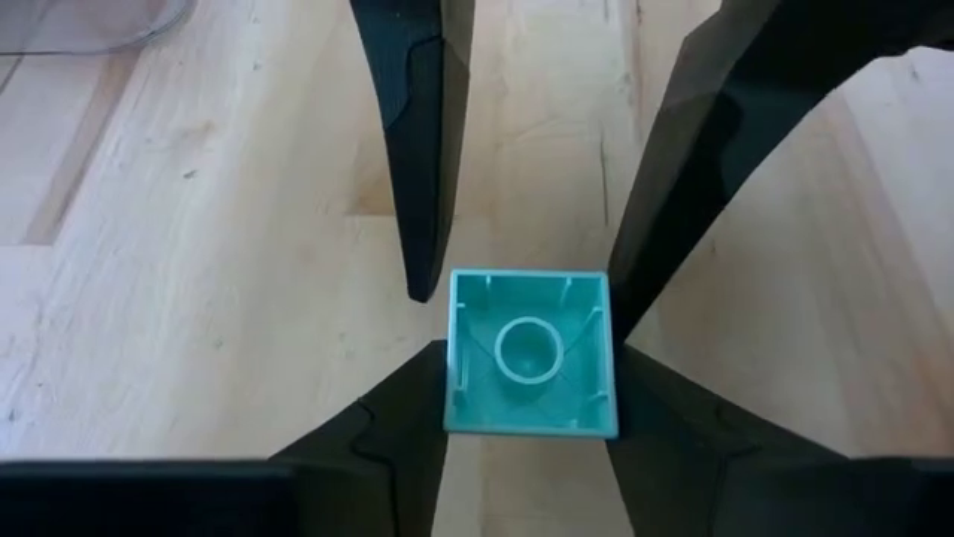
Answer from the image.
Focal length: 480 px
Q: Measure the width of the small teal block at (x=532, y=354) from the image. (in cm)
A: Something like 3.0 centimeters.
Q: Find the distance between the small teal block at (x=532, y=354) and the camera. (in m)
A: Close to 0.093 meters.
